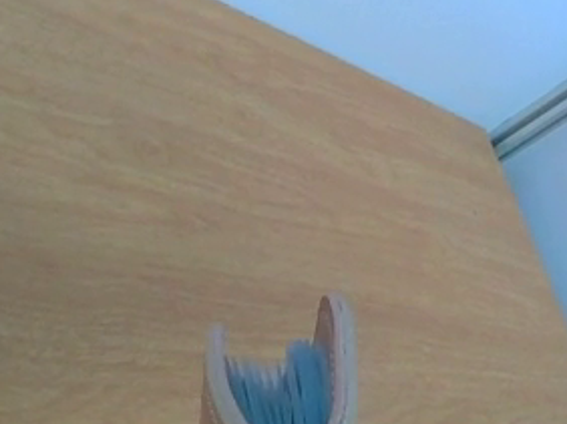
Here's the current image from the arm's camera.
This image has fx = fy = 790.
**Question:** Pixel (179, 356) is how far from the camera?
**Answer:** 42.0 cm

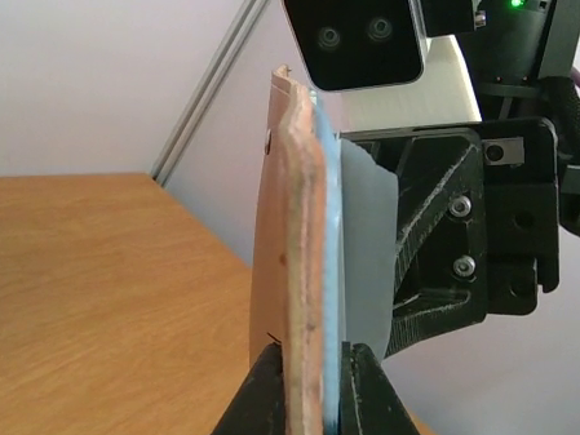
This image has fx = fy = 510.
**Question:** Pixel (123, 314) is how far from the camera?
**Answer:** 62.1 cm

